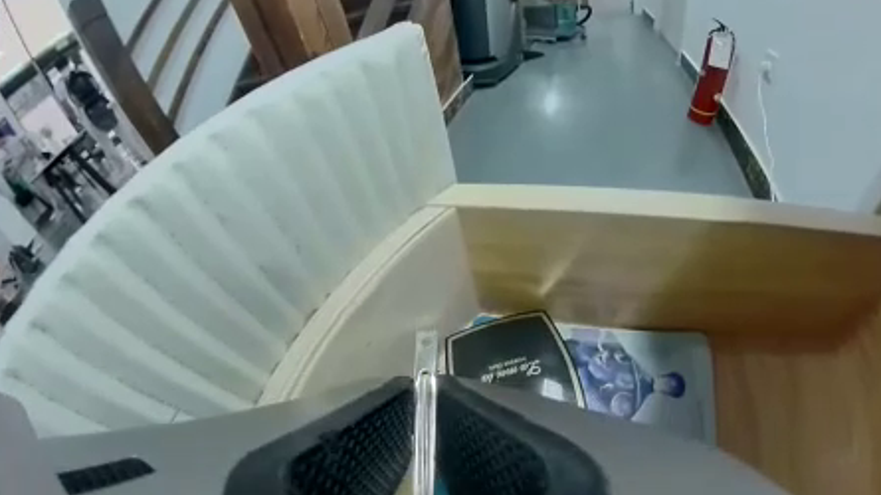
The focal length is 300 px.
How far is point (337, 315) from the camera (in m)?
0.106
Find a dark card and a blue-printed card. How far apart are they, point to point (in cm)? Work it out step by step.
Dark card: pixel (511, 345), depth ≈ 15.7 cm
Blue-printed card: pixel (640, 375), depth ≈ 13.8 cm
Difference across the image ≈ 7.4 cm
Depth difference = 15.7 − 13.8 = 1.9 cm
Distance = √(difference across the image² + depth difference²) = √(7.4² + 1.9²) = 7.6 cm
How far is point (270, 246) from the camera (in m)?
0.089
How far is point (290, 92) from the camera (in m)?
0.082
